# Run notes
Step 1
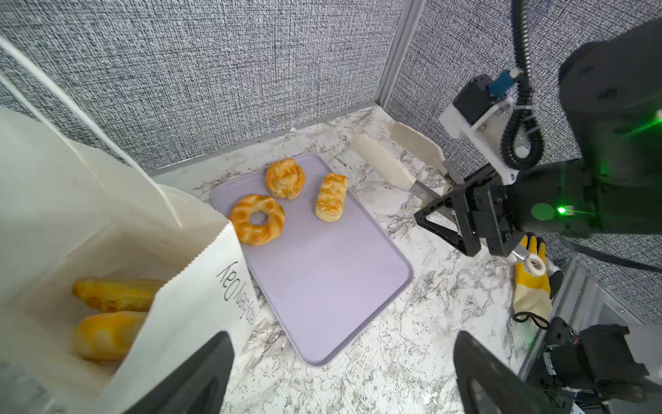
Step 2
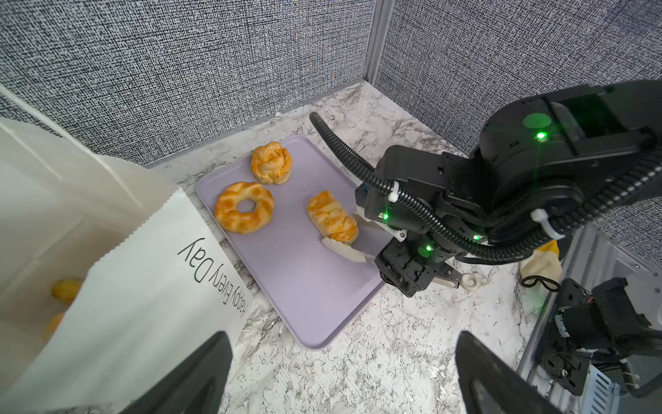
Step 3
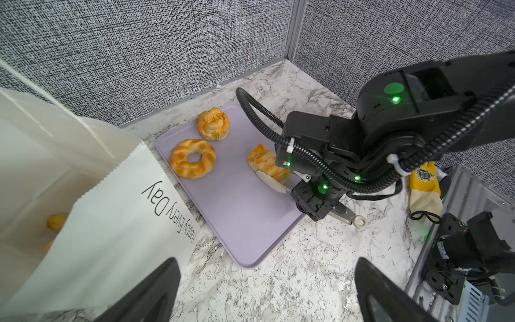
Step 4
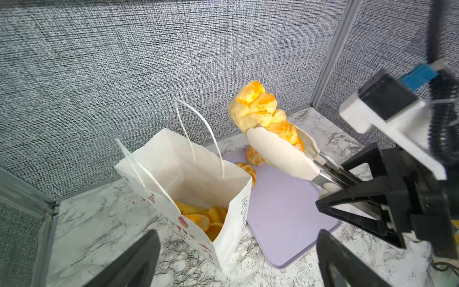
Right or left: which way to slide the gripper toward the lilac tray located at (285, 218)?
right
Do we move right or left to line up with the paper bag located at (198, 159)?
left
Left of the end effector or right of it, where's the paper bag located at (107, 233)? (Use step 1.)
left
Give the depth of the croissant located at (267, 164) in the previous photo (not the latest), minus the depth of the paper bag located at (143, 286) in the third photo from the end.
11.1 inches
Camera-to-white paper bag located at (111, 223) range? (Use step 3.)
5.5 inches
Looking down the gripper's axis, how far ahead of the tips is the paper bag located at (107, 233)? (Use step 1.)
7.7 inches
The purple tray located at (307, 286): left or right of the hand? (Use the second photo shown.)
left
